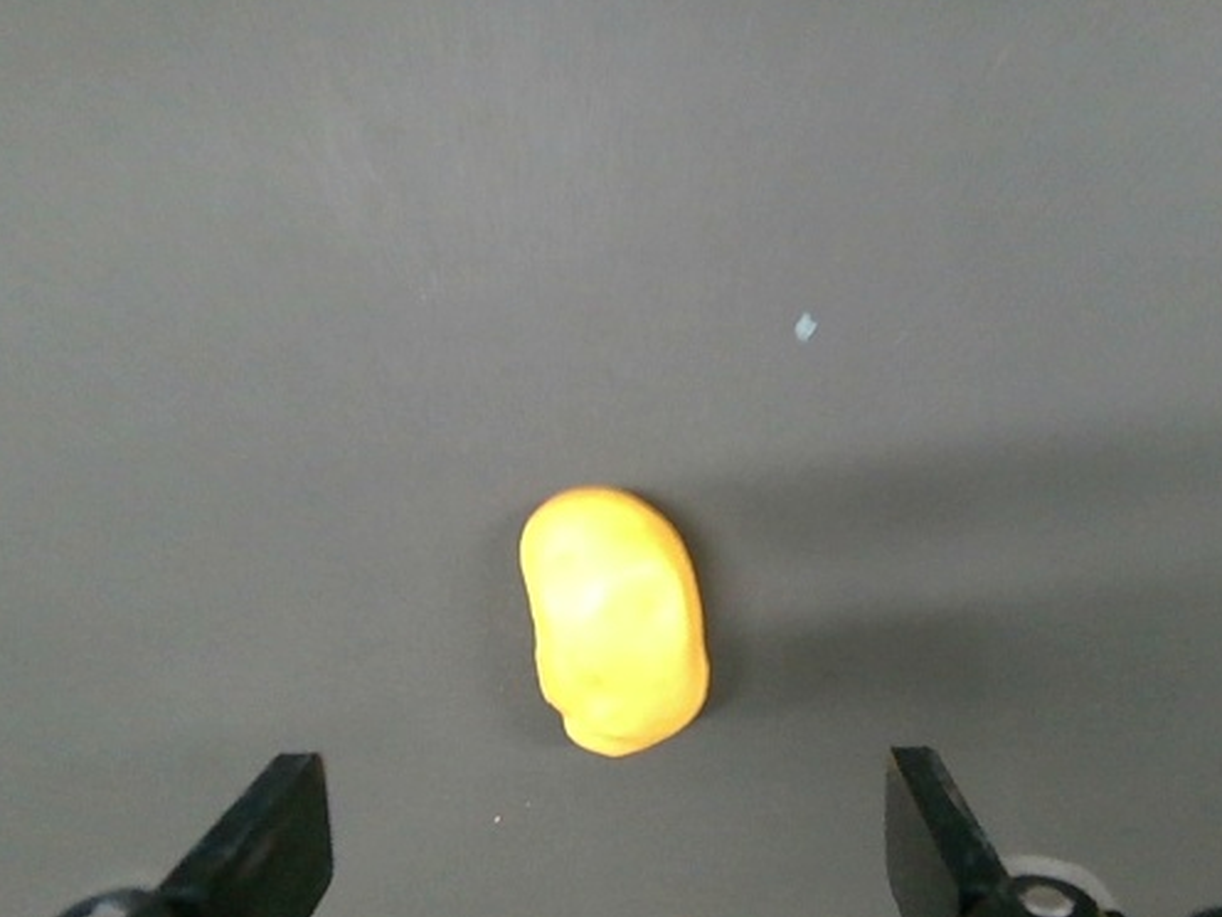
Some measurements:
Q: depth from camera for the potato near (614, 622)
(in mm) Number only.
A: 306
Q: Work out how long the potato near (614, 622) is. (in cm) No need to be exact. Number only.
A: 9
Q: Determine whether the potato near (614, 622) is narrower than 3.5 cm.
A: No.
